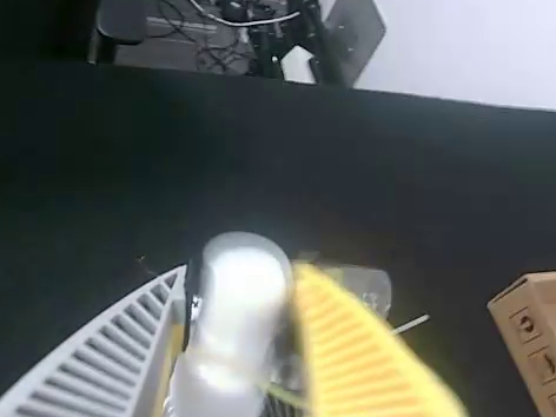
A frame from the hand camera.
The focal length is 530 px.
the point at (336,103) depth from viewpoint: 22.1 inches
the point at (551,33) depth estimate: 34.4 inches
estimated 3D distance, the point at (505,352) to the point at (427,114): 10.4 inches
